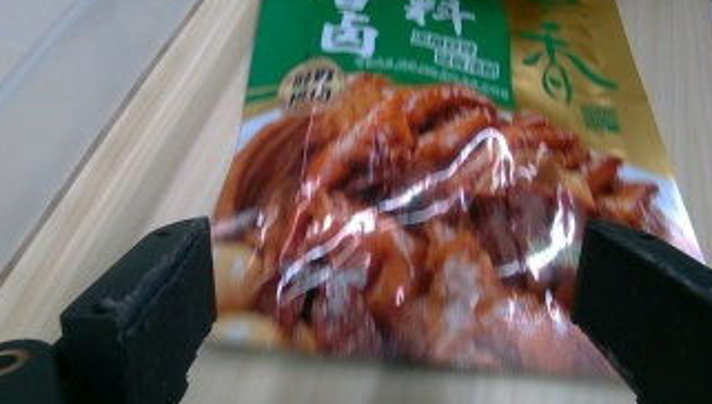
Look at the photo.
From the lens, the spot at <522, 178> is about 6.5 inches away.
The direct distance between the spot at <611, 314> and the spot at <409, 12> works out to 6.0 inches.
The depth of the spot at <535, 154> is 6.8 inches.
